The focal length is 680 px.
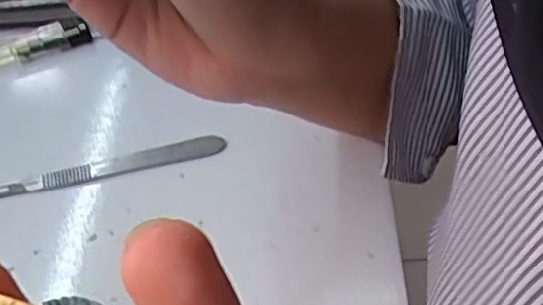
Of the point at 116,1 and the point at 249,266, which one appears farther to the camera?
the point at 249,266

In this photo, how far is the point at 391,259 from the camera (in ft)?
1.004

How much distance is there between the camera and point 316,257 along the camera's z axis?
0.312m

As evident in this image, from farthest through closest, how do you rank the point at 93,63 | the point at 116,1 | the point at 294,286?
the point at 93,63 → the point at 294,286 → the point at 116,1

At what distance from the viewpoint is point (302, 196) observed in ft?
1.105

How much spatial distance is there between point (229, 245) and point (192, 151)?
65 millimetres

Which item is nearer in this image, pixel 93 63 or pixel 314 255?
pixel 314 255

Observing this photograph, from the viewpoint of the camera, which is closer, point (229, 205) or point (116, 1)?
point (116, 1)

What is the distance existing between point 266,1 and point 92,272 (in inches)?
6.07

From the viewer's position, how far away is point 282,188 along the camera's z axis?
343 millimetres

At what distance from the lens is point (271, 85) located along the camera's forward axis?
26.6 cm

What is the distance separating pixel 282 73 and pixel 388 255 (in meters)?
0.103

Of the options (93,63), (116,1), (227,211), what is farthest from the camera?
(93,63)

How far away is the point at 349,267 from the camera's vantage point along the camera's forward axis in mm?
306

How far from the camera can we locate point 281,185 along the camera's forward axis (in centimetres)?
34.5

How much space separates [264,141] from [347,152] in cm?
4.6

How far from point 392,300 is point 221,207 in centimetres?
9.7

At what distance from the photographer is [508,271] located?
11.34 inches

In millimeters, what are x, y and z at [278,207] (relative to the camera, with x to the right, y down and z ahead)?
(4, 27, 334)

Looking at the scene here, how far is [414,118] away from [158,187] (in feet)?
0.434

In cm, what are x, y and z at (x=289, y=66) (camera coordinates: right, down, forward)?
(0.7, -3.3, 26.0)

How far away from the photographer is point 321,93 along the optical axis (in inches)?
11.19

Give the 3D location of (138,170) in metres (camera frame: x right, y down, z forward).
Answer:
(-0.068, 0.009, 0.354)
